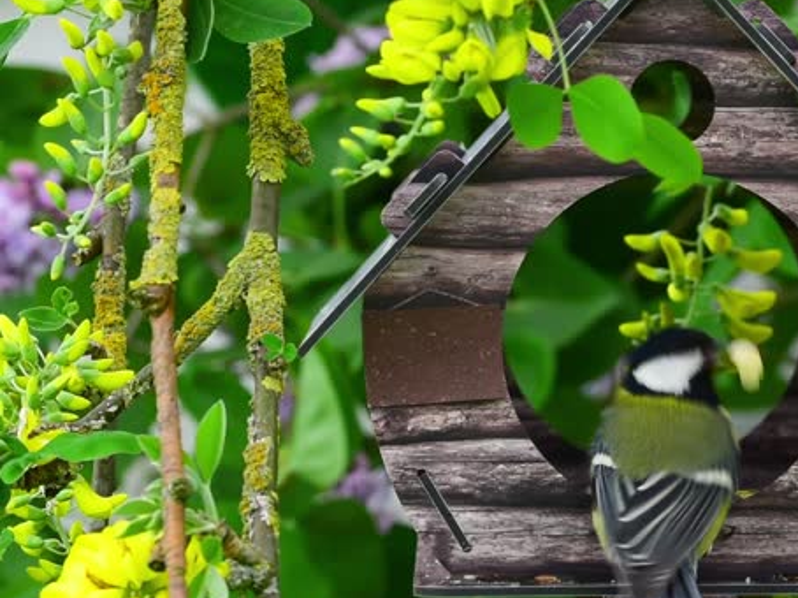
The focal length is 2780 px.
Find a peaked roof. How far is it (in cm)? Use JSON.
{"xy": [573, 53], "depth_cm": 86.7}
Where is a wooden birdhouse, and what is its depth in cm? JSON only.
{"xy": [480, 247], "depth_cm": 89.5}
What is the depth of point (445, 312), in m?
0.898
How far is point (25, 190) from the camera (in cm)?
134.5
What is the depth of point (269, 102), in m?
0.857
